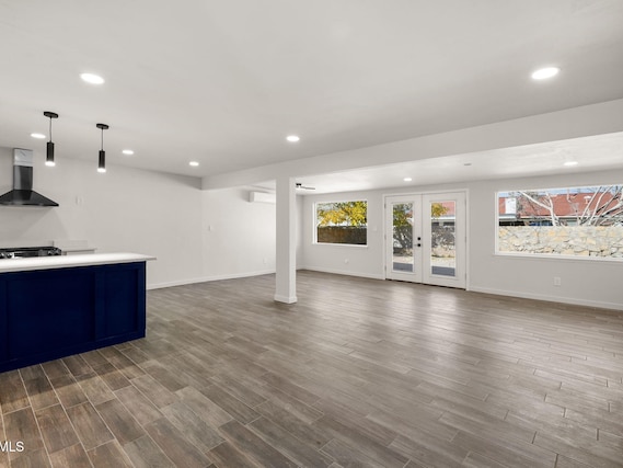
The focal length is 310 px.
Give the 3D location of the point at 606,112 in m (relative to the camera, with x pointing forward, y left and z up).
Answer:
(3.09, -2.80, 1.16)

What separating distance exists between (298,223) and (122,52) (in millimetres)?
8028

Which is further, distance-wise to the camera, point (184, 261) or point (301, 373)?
point (184, 261)

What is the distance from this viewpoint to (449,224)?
731cm

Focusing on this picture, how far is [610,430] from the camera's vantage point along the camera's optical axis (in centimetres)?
219

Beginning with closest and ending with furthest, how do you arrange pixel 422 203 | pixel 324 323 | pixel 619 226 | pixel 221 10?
pixel 221 10 < pixel 324 323 < pixel 619 226 < pixel 422 203

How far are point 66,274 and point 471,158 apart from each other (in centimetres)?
520

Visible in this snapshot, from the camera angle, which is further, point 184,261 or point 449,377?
point 184,261

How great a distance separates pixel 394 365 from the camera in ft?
10.1

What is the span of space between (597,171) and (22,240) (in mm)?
9825

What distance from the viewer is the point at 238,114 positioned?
11.0 feet

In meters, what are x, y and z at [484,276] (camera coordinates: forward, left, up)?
(6.82, -3.69, -0.92)

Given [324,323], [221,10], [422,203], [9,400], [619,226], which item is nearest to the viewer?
[221,10]

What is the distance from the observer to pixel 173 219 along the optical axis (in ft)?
22.7

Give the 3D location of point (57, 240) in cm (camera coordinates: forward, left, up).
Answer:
(519, 443, -12)

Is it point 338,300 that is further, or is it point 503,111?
point 338,300

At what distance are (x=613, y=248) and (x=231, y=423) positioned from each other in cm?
695

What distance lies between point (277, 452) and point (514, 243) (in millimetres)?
6532

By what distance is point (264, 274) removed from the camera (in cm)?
888

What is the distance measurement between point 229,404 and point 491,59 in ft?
10.5

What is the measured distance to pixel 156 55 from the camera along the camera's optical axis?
2173 millimetres

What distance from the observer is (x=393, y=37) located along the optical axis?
2.04 metres

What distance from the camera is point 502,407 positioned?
2.41m
